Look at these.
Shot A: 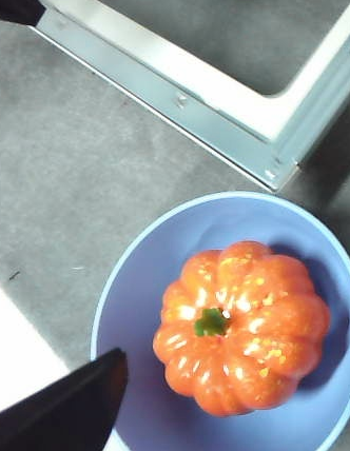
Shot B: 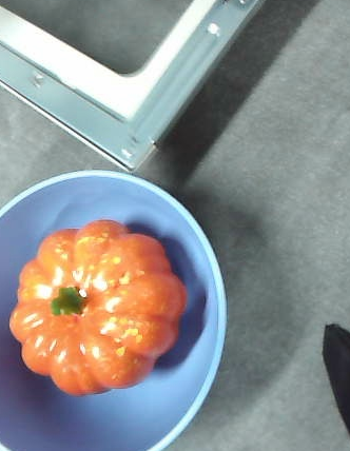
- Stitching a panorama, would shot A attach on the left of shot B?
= yes
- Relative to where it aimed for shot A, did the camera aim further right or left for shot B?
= right
